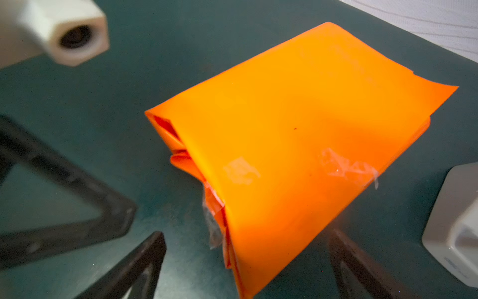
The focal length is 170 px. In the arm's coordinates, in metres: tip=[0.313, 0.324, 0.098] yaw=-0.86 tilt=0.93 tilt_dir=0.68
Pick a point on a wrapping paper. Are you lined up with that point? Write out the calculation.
Wrapping paper: at (297, 145)
Going straight down, the gripper lands at: (241, 241)
Gap right in the picture ≈ 0.044 m
Gap up in the picture ≈ 0.064 m
Picture right, in the arm's axes = (cos(yaw), sin(yaw)) = (cos(-0.86), sin(-0.86)) = (0.652, -0.758)
Picture up, in the arm's axes = (-sin(yaw), cos(yaw)) = (0.758, 0.652)
Move = gap right × picture right + gap up × picture up = 0.044 × (0.652, -0.758) + 0.064 × (0.758, 0.652) = (0.077, 0.008) m
New position = tip + move = (0.313, 0.324) + (0.077, 0.008) = (0.390, 0.332) m
Distance to move = √(0.077² + 0.008²) = 0.077 m
Lined up (within 0.02 m)? 0.077 ≥ 0.02, so no
